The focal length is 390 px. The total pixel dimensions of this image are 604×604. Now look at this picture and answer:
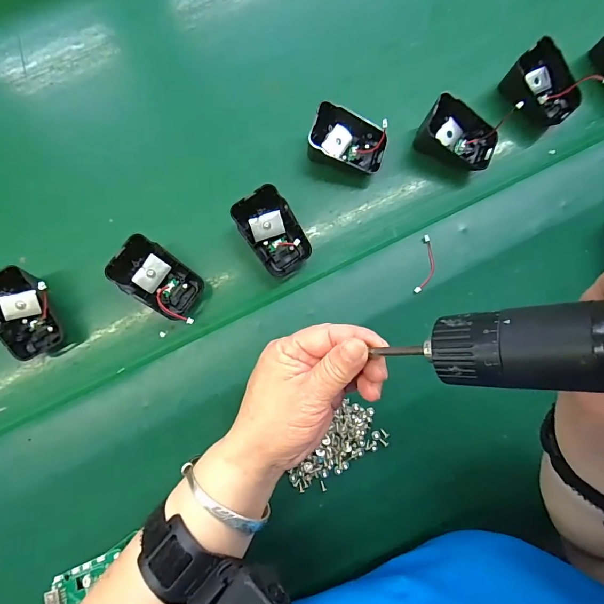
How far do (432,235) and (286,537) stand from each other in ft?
0.926

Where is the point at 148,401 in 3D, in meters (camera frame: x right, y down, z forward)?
(-0.129, 0.083, 0.325)

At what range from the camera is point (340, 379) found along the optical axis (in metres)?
0.226

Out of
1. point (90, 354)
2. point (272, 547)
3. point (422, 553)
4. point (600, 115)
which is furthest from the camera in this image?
point (600, 115)

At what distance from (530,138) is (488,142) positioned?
2.07 inches

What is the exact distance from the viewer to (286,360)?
237 mm

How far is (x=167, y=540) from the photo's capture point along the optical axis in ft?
0.749

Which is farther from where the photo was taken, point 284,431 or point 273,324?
point 273,324

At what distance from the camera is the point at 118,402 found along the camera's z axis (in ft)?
1.062

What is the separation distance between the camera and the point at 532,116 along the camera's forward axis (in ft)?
1.164

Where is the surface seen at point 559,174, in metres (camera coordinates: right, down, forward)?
(0.242, -0.120, 0.364)

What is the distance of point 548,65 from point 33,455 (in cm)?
55.6

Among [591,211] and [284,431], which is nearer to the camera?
[284,431]

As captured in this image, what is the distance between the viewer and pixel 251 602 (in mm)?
214

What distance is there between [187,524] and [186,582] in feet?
0.101

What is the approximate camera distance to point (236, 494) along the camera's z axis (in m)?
0.232

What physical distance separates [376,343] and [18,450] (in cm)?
30.4

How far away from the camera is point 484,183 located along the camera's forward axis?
0.364m

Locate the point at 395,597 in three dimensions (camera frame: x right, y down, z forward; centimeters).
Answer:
(5.9, 18.7, 24.6)

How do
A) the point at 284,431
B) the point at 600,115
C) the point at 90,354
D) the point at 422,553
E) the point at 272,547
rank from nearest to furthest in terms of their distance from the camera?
the point at 284,431 → the point at 422,553 → the point at 272,547 → the point at 90,354 → the point at 600,115

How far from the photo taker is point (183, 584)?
0.225 metres

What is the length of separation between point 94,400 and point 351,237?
0.861 ft

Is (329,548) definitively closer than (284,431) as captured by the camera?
No
